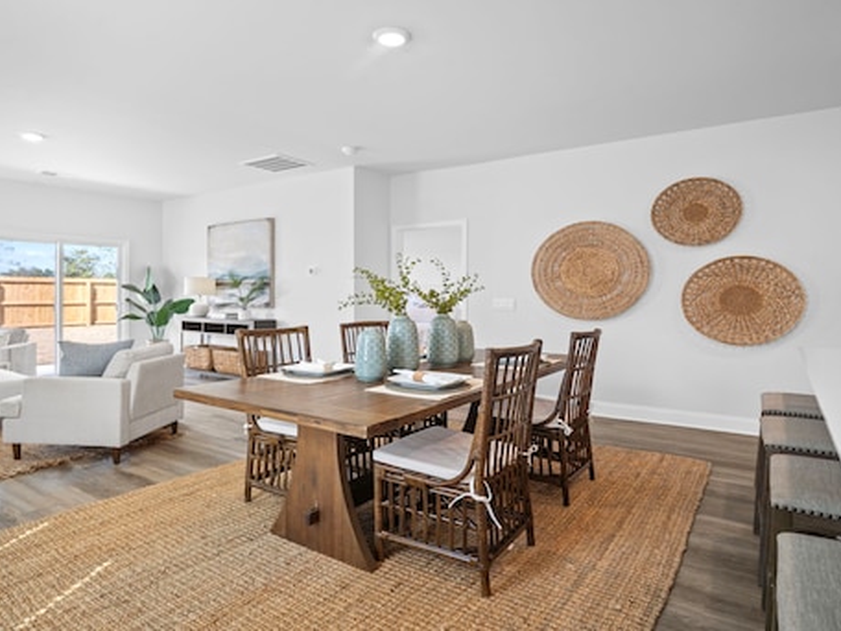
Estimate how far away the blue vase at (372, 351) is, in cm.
252.9
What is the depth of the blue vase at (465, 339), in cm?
305.7
